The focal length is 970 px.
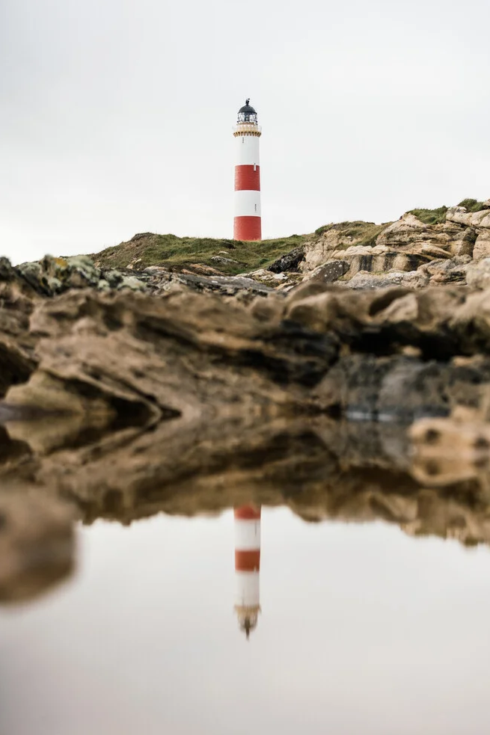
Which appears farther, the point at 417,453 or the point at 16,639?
the point at 417,453

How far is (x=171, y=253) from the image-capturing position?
60.3 m

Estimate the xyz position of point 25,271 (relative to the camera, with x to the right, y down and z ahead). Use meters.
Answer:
(-4.47, -1.97, 19.77)

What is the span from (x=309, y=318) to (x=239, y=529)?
26.7 ft

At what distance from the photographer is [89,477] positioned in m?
9.18

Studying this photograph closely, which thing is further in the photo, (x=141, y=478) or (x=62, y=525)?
(x=141, y=478)

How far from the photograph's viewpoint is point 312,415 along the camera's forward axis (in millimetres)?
14428

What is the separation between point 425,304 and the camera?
13.9 metres

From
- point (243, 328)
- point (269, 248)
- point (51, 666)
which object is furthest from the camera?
point (269, 248)

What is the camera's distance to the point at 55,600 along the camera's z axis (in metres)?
5.27

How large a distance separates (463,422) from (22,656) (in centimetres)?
759

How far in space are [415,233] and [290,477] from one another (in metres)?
30.3

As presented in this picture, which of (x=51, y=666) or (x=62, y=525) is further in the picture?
(x=62, y=525)

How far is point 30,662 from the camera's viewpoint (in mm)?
4458

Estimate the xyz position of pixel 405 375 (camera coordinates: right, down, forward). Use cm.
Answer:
(216, 11, 1309)

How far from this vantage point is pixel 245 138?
202 ft

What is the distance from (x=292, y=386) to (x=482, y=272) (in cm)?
869

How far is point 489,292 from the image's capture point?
13331mm

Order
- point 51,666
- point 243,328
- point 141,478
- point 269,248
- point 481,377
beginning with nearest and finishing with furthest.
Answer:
1. point 51,666
2. point 141,478
3. point 481,377
4. point 243,328
5. point 269,248

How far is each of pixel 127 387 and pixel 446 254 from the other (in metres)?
23.6

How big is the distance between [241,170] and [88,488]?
54.4 m

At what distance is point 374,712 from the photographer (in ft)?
13.1

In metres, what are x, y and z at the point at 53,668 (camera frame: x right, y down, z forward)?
(-0.87, 1.37, 4.40)
